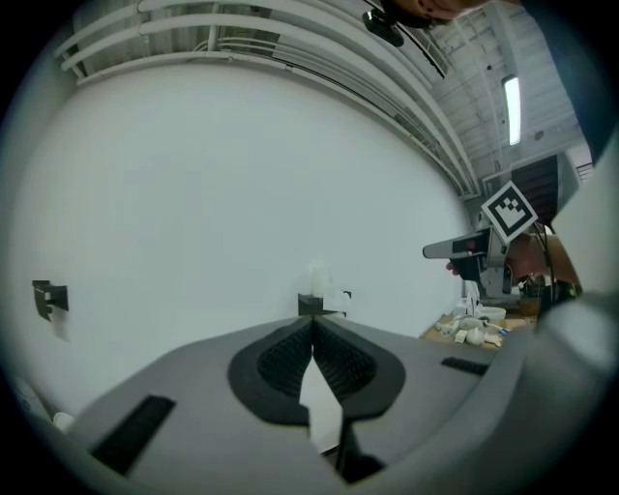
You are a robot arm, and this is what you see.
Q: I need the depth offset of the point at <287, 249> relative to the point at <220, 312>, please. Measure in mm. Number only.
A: 125
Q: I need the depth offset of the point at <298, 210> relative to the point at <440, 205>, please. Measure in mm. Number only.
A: -794
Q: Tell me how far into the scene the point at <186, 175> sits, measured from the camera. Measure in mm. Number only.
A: 377
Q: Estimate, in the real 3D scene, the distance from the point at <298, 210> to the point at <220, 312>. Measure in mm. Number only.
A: 433
